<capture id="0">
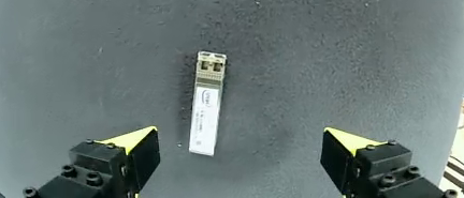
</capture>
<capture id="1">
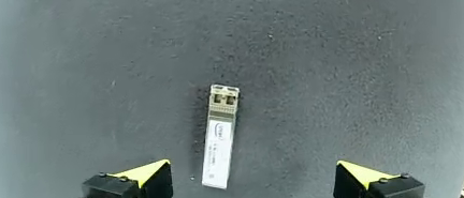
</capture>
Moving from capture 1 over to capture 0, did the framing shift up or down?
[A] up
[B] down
[B]
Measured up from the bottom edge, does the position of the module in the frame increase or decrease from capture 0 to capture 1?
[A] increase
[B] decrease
[B]
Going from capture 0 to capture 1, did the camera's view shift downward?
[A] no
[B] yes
[A]
